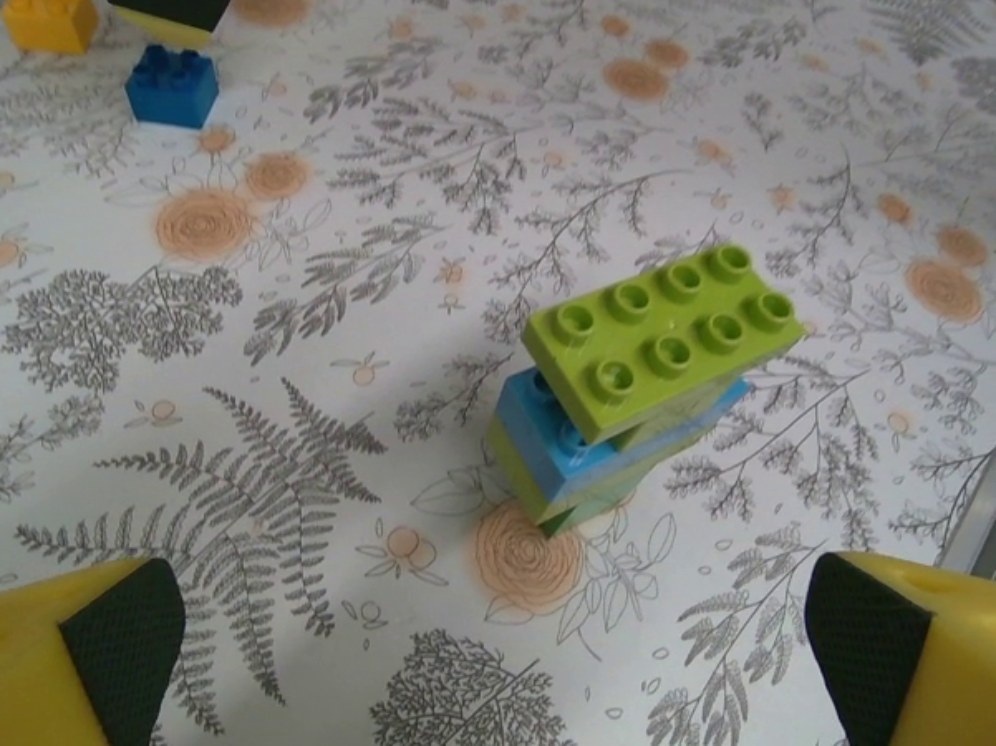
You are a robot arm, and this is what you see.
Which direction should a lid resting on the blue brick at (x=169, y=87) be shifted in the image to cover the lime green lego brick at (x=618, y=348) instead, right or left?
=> Right
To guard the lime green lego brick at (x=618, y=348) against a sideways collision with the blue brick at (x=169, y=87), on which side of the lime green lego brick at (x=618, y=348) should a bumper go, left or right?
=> Left
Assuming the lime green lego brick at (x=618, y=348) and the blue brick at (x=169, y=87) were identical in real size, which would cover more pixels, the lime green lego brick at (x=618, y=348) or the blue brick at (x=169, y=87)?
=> The lime green lego brick
